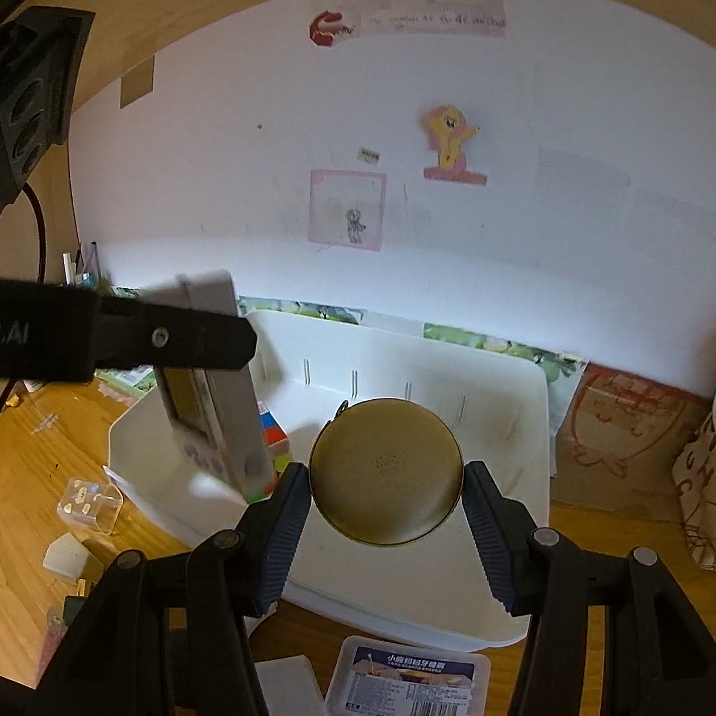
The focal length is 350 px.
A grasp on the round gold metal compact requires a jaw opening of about 5.1 cm.
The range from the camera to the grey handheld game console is 11.0 cm.
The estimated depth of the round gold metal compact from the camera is 11.1 cm.
